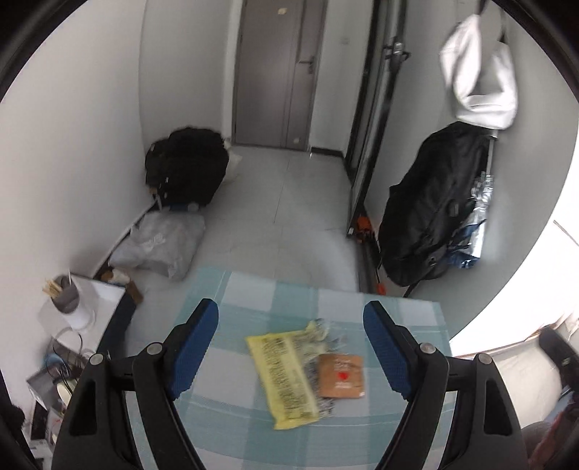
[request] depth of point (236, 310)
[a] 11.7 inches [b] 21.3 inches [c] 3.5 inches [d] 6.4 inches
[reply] a
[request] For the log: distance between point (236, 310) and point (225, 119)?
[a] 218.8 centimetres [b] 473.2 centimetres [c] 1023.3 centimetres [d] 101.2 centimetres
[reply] a
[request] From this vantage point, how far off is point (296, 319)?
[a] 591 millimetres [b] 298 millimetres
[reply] b
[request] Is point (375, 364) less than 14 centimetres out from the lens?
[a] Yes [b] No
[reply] b
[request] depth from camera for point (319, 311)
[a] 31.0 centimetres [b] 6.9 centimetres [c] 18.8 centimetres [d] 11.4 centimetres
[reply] a
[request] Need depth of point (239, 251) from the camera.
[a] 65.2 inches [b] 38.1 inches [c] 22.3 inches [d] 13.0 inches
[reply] b
